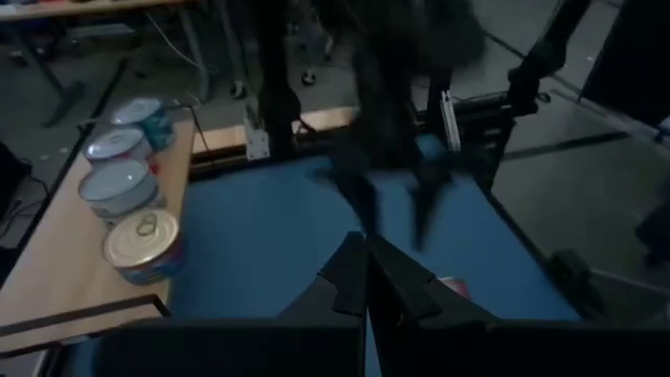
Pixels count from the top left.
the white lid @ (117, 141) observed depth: 49 cm
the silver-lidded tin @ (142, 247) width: 8 cm
